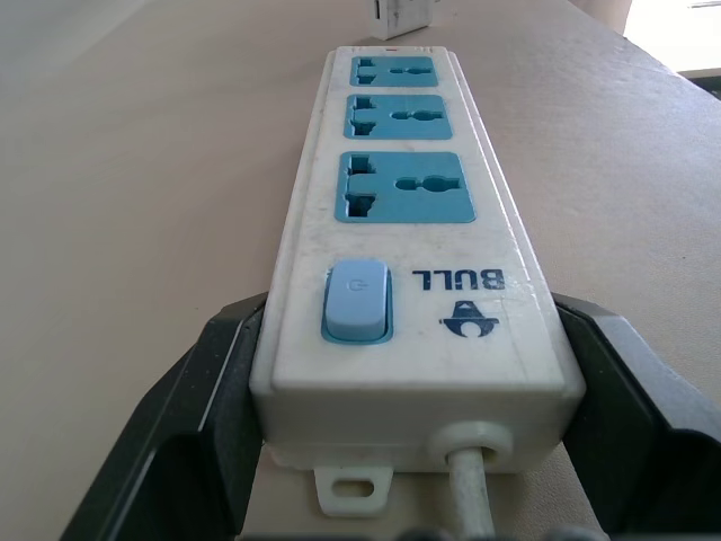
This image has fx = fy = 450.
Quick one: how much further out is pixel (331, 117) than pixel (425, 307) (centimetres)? 5.7cm.
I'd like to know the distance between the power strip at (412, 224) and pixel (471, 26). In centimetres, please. 23.7cm.
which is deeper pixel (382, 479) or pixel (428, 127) Pixel (428, 127).
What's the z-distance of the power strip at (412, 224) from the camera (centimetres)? 9.9cm.
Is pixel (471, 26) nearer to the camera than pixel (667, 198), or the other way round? Pixel (667, 198).
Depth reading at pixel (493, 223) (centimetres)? 9.7cm.
